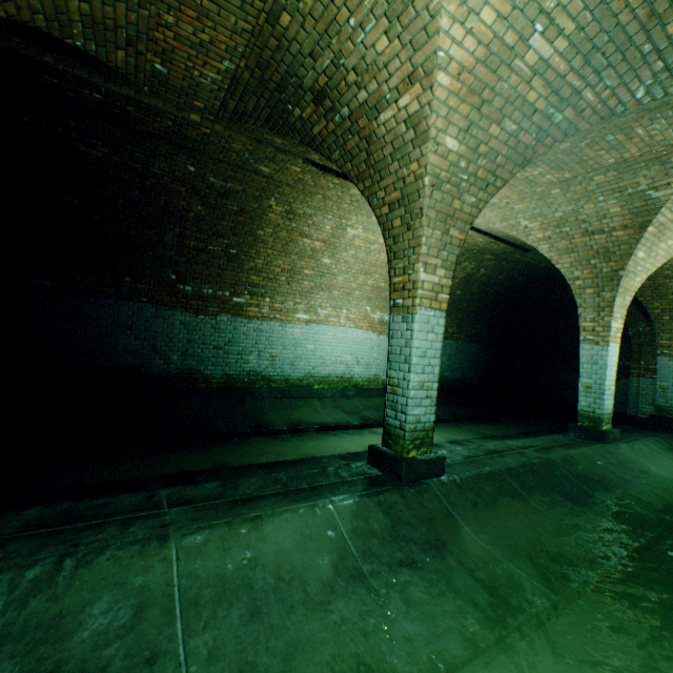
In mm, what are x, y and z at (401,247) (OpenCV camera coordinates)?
(745, -1024, 3879)

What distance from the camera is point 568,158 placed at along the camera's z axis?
192 inches

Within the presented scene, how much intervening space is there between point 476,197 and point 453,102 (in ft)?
3.42

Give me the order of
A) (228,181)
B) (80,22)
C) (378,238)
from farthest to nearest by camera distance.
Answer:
(378,238)
(228,181)
(80,22)

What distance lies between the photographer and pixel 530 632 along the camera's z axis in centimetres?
232

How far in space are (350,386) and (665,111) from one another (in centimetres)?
756

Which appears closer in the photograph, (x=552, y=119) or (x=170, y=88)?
(x=552, y=119)

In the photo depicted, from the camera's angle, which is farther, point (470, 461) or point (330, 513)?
point (470, 461)

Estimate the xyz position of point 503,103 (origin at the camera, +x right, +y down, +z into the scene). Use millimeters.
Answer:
(1579, -2206, 3188)

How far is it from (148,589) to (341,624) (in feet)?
3.85

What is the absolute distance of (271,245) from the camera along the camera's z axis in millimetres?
7531

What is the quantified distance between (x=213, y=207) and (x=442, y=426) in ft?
24.2

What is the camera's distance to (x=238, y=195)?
6.46m

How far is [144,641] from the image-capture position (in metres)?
1.77

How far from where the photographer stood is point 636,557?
11.0 ft

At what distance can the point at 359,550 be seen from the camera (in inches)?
104

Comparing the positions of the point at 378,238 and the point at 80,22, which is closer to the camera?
the point at 80,22

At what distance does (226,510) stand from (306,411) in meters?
5.24

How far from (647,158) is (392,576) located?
6.18 metres

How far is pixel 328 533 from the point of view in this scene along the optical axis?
2.69m

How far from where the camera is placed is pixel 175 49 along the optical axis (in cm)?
359

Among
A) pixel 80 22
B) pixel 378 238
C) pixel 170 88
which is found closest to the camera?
pixel 80 22

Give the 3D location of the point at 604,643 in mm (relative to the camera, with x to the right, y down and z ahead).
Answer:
(1828, 2094, 2299)
